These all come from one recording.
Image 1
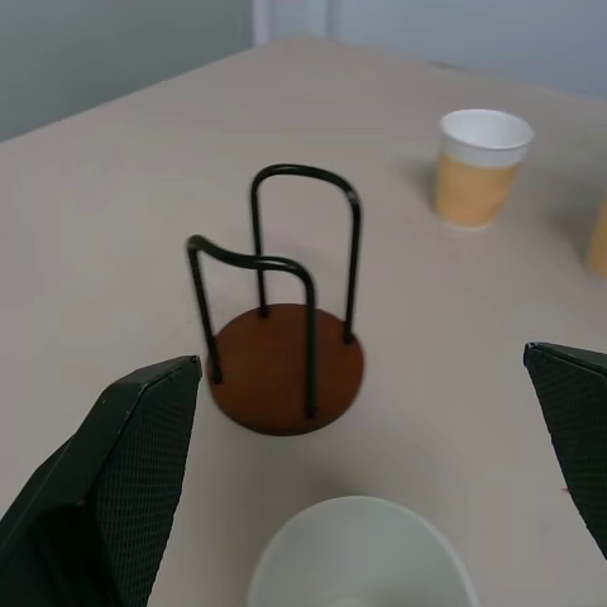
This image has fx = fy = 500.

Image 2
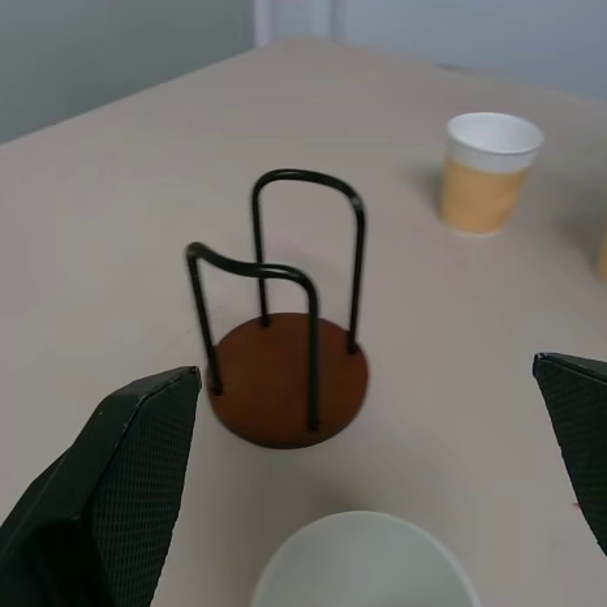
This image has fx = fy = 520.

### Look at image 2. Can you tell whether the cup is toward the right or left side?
right

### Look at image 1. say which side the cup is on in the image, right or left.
right

